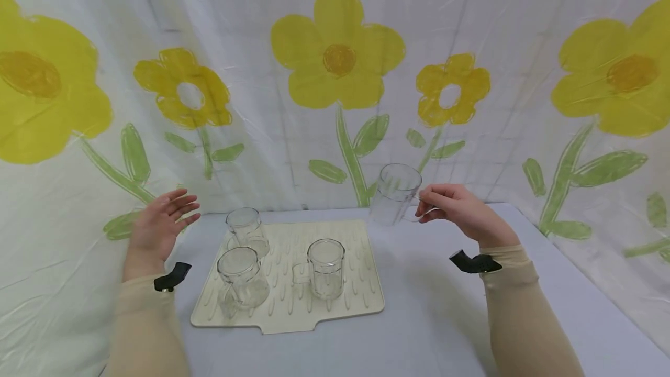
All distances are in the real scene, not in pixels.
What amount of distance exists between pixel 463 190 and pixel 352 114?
1.062 feet

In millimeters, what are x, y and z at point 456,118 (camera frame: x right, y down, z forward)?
(299, -197, 628)

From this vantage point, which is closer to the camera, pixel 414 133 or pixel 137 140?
pixel 137 140

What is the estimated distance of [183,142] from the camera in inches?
23.35

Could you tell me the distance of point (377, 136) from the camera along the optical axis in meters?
0.642

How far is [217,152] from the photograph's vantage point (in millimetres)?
626

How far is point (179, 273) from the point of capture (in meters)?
0.437

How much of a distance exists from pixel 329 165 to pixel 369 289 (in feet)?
1.170

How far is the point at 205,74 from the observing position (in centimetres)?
51.2

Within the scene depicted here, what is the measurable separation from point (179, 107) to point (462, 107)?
65.7 cm

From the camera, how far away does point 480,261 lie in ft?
1.268

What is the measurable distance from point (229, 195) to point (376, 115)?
480 mm

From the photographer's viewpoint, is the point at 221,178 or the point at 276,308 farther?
the point at 221,178

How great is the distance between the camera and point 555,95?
1.873 feet

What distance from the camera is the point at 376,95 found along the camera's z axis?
573mm

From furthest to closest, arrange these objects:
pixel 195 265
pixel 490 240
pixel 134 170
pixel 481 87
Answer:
1. pixel 195 265
2. pixel 481 87
3. pixel 134 170
4. pixel 490 240

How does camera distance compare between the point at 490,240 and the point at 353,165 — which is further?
the point at 353,165

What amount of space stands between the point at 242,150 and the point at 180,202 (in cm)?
19.9

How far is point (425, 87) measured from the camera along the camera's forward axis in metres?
0.574

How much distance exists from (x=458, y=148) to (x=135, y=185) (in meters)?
0.780

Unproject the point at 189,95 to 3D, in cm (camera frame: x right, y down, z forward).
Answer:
(-31.8, -22.1, 52.8)

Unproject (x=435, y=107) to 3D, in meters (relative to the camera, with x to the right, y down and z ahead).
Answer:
(0.237, -0.220, 0.606)

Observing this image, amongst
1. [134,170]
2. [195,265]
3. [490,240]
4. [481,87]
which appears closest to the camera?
[490,240]
